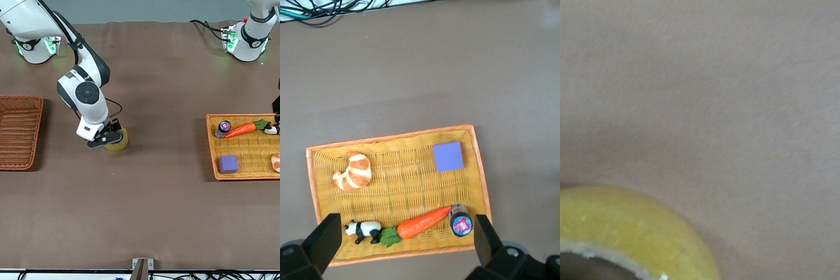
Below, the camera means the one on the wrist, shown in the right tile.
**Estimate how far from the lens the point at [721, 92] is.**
20.2 centimeters

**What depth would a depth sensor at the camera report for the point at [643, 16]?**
20.2 centimeters

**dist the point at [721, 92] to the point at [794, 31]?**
3.7 centimeters

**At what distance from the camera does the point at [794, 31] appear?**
20.2 centimeters

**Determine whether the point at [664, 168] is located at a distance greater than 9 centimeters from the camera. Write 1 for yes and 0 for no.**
1

